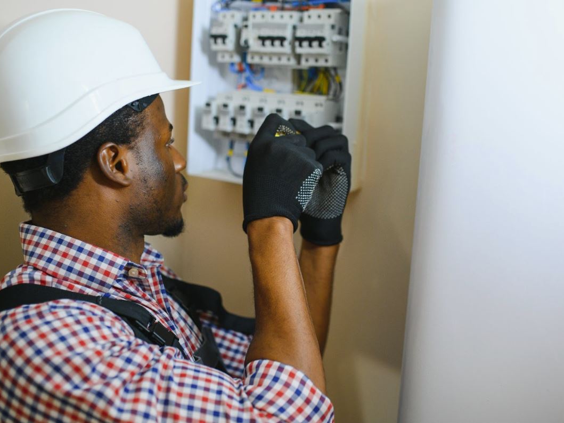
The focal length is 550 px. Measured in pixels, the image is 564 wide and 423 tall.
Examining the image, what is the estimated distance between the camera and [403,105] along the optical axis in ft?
3.81

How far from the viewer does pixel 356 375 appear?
4.34 ft

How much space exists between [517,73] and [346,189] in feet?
1.31

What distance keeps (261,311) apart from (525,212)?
414 millimetres

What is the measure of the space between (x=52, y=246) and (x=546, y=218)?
28.8 inches

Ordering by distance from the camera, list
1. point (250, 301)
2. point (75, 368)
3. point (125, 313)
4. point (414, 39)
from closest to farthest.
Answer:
point (75, 368) → point (125, 313) → point (414, 39) → point (250, 301)

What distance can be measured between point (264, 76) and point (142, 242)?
1.80ft

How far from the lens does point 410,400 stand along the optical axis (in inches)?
36.7

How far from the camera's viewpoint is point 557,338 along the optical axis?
2.72 feet

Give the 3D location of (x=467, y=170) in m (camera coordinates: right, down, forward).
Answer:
(0.28, -0.06, 0.83)

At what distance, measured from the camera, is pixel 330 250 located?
3.74 feet

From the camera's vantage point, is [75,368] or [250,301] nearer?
[75,368]

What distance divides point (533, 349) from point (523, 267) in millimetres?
128

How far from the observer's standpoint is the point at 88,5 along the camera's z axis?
45.6 inches

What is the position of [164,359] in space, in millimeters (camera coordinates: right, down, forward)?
(-155, 194, 728)

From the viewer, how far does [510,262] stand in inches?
32.7

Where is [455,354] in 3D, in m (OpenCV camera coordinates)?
(0.27, 0.23, 0.88)

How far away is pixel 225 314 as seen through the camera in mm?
1179

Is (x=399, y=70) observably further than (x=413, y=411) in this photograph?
Yes

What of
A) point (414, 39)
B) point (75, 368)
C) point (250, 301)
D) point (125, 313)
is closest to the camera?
point (75, 368)

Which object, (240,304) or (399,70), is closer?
(399,70)

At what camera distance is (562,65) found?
77 centimetres

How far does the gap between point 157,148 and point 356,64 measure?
47 centimetres
